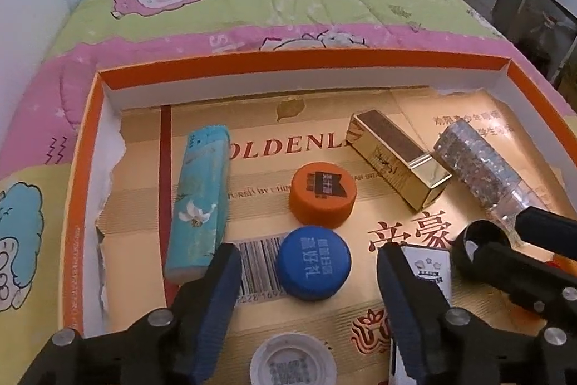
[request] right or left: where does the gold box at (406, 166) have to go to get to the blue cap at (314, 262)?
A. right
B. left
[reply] B
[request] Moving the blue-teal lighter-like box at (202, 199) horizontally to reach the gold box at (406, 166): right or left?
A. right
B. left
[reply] A
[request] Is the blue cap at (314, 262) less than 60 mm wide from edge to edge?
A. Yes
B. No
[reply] A
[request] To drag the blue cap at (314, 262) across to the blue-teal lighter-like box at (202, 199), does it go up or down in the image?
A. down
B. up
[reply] B
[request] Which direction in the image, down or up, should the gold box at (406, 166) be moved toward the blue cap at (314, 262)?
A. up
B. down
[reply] B
